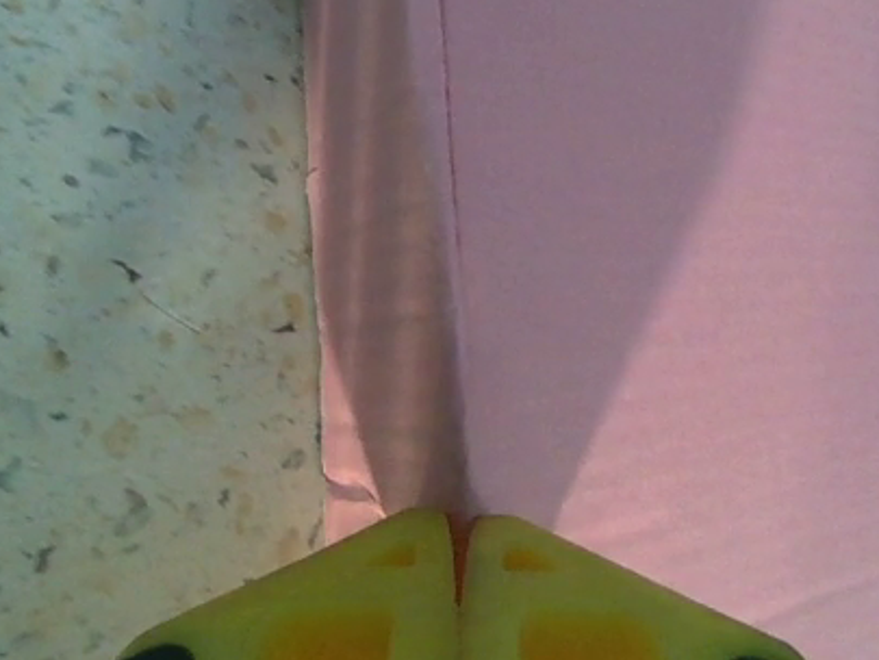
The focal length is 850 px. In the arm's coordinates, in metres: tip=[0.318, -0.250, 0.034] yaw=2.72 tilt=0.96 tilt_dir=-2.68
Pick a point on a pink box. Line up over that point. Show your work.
Pink box: at (710, 255)
Spot straight below the gripper: (339, 545)
Gap right in the picture ≈ 0.041 m
Gap up in the picture ≈ 0.040 m
Picture right, in the arm's axes = (cos(yaw), sin(yaw)) = (cos(2.72), sin(2.72)) = (-0.912, 0.409)
Picture up, in the arm's axes = (-sin(yaw), cos(yaw)) = (-0.409, -0.912)
Move = gap right * picture right + gap up * picture up = 0.041 * (-0.912, 0.409) + 0.040 * (-0.409, -0.912) = (-0.054, -0.020) m
Target = tip + move = (0.318, -0.250) + (-0.054, -0.020) = (0.264, -0.270) m
Length of the move = sqrt((-0.054)^2 + (-0.020)^2) = 0.058 m
Already lined up (within 0.02 m)? 0.058 >= 0.02, so no
